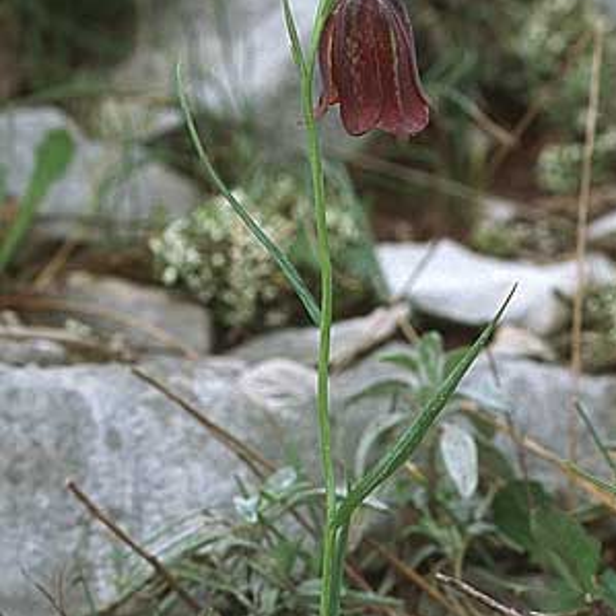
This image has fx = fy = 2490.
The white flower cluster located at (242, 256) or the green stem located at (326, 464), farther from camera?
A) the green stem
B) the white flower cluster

B)

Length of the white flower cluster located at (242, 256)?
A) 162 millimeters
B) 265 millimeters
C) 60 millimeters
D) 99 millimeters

C)

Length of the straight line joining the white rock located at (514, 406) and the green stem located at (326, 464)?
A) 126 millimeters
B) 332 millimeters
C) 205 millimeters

C)

